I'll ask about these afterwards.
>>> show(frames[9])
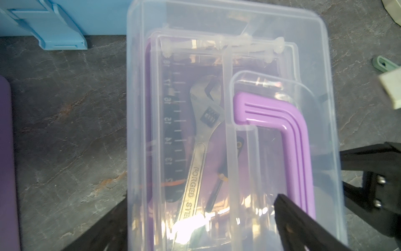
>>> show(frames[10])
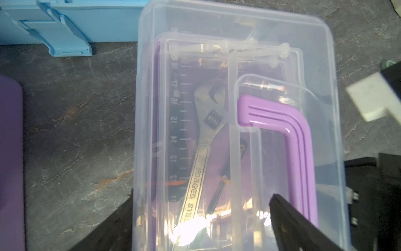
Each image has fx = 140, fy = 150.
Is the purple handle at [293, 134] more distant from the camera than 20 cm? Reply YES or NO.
NO.
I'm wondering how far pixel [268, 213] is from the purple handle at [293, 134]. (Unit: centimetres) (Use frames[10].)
5.4
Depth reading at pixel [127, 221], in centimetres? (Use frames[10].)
8.0
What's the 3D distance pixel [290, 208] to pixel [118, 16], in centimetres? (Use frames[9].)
23.1
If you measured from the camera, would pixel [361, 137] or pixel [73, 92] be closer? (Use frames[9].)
pixel [73, 92]
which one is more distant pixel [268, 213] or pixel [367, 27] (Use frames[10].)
pixel [367, 27]
